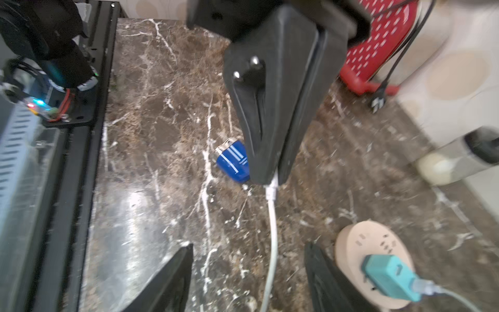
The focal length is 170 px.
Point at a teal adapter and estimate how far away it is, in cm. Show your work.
Location: (392, 276)
Opposite edges: (380, 291), (406, 265)
Size in pixels = sqrt((406 - 380)**2 + (291 - 265)**2) = 37 px
Actual size ~ 4.6 cm
Distance from the camera = focal length * actual size / size in pixels = 170 * 4.6 / 37 = 21.1 cm
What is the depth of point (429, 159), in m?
0.363
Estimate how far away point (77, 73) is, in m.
0.298
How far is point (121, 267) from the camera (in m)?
0.218
